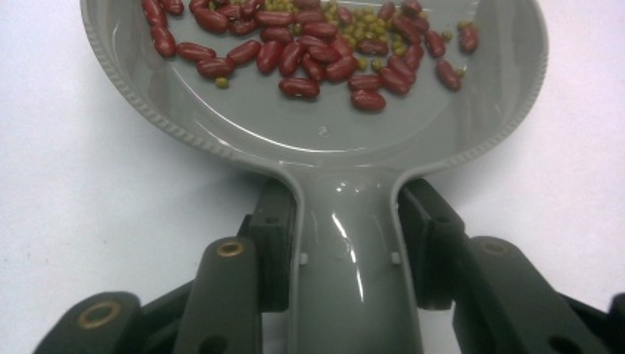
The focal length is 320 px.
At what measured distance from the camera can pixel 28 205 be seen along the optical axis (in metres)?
0.113

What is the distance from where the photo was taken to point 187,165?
0.398ft

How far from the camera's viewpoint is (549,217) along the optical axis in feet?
0.430

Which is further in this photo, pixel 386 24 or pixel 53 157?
pixel 386 24

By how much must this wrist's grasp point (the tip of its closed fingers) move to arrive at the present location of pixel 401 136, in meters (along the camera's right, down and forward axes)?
(0.023, -0.023, 0.005)

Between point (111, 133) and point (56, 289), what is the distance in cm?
6.0

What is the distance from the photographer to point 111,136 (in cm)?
12.7

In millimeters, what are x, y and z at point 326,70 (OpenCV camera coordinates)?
(5, -42, 124)

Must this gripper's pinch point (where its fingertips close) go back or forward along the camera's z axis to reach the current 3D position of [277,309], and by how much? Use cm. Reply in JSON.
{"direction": "back", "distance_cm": 4.1}

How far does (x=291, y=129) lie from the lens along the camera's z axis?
0.116m

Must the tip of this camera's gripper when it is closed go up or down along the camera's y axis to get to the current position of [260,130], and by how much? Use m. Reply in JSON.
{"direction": "up", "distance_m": 0.024}

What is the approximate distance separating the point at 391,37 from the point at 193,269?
12.7 centimetres

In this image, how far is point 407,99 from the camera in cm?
12.7

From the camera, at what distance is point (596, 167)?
144 mm

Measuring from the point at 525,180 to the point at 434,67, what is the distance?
63mm

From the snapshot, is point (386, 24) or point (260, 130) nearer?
point (260, 130)

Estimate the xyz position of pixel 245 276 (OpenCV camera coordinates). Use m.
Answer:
(-0.013, 0.019, 0.060)

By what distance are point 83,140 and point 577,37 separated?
25.5 centimetres

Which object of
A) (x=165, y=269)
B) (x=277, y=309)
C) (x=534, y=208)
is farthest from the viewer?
(x=534, y=208)

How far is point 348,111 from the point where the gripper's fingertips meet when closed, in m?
0.034

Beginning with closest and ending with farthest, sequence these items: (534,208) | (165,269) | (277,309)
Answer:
1. (277,309)
2. (165,269)
3. (534,208)

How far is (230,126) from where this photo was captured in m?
0.112

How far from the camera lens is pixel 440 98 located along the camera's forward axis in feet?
0.425

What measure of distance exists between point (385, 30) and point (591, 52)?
0.126 meters

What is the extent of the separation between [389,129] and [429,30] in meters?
0.064

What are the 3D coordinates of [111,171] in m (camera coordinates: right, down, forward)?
(-0.077, -0.002, 0.121)
